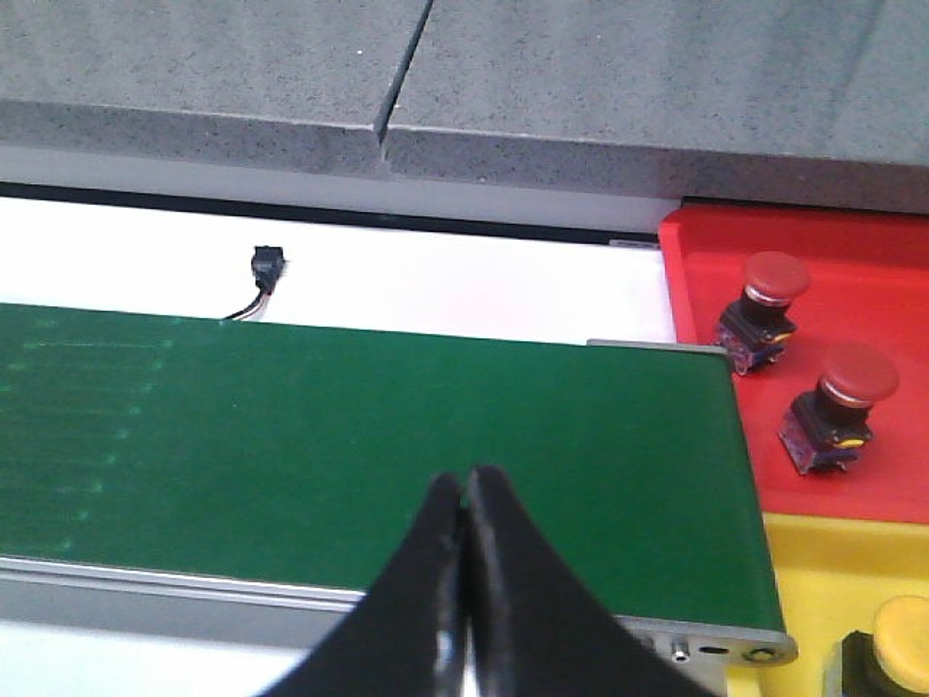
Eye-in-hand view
Query: Tool tip moves 0.08 m along its heading. Still short of the yellow button @ (900, 633) afterwards? (yes/no)
Result: Yes
Query: Along the line the hand is pointing, how far ahead of the fingertips does the small black connector @ (266, 267) lie?
Result: About 0.403 m
Query: Could you work out how far sideways the hand has to go to line up with the yellow tray @ (815, 568)?
Result: Right: 0.180 m
Query: I'm the arm. In my wrist camera, how far is the yellow tray @ (815, 568) above or below where I'm pointing?
Result: Down: 0.176 m
Query: How far left or right should I steer the arm to line up with the small black connector @ (266, 267)?
Result: Left: 0.146 m
